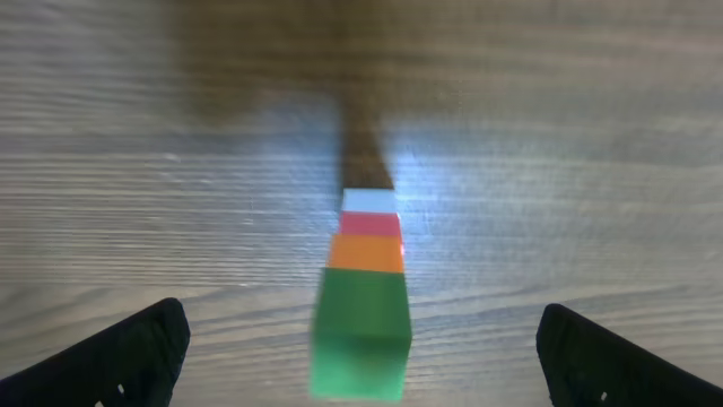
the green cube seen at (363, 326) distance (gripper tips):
0.4 centimetres
